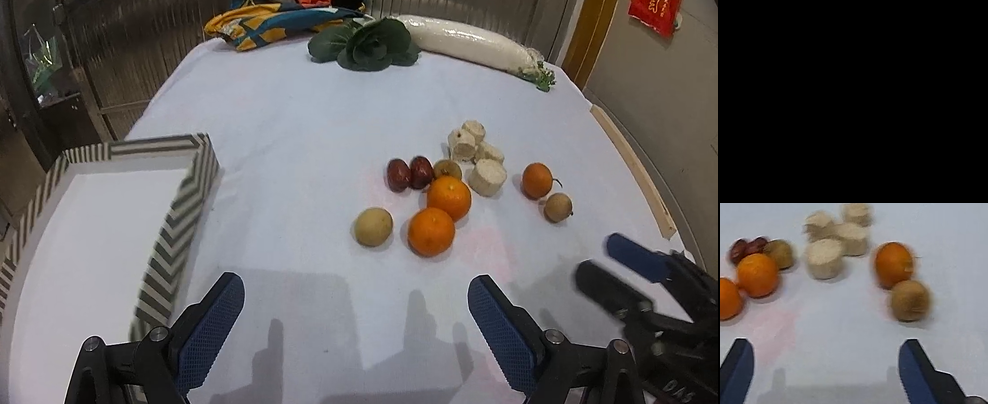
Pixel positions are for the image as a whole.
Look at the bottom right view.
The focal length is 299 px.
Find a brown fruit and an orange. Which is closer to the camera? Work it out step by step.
Brown fruit: pixel (910, 300), depth: about 18.2 cm
Orange: pixel (893, 265), depth: about 20.2 cm
Compare the depths: 18.2 < 20.2
Closer: brown fruit
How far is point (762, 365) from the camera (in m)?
0.186
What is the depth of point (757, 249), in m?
0.250
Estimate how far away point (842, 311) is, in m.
0.210
